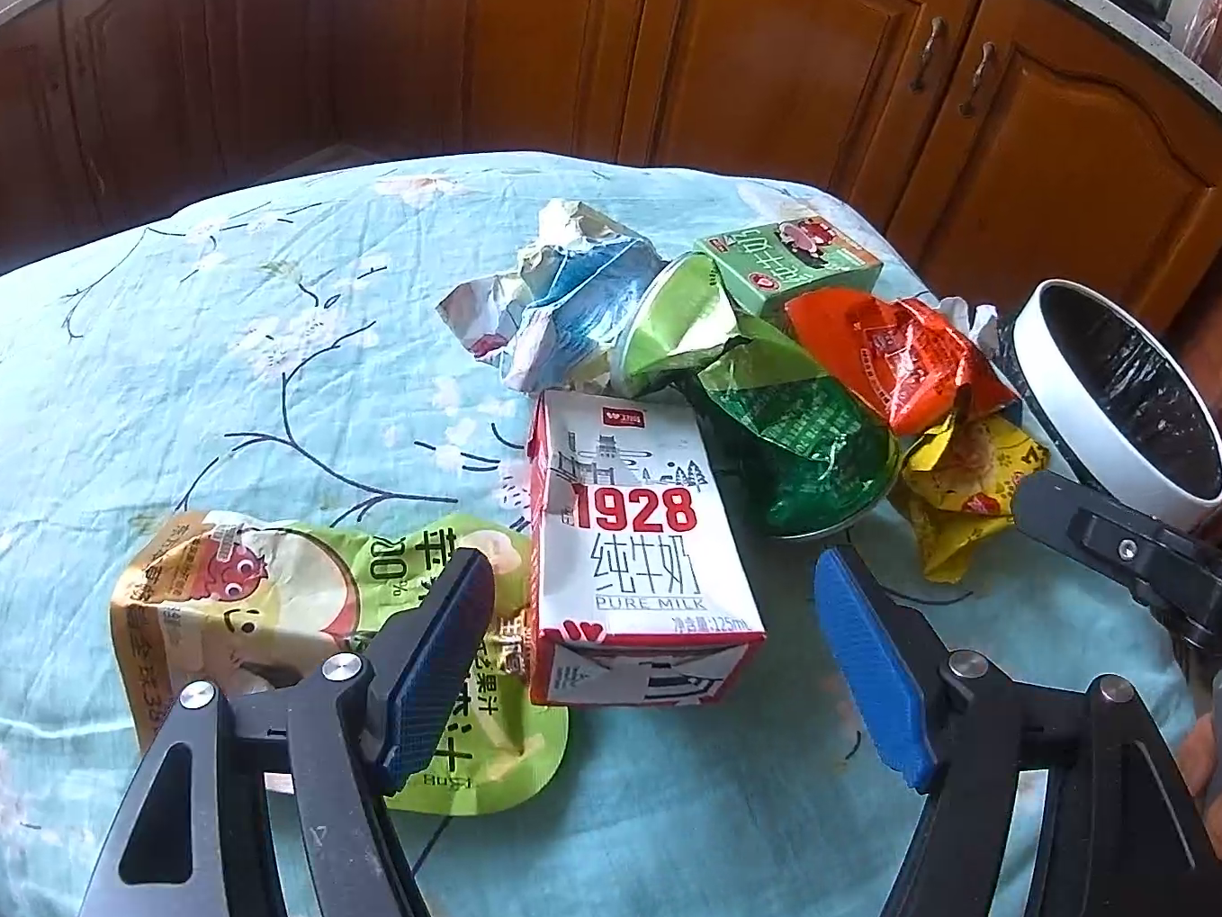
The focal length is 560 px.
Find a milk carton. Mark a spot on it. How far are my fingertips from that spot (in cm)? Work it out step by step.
Where the fingertips would meet: pixel (655, 559), depth ~ 13.1 cm
Milk carton: pixel (646, 560), depth ~ 10.8 cm
Forward = object depth - fingertip depth = 10.8 - 13.1 = -2.3 cm
Right of the fingertips ~ -0.2 cm
Down from the fingertips ~ -0.6 cm
Total distance = sqrt(forward**2 + right**2 + down**2) = sqrt((-2.3)**2 + (-0.2)**2 + (-0.6)**2) = 2.4 cm
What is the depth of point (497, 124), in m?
0.851
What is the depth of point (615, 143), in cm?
78.0
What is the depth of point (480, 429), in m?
0.177
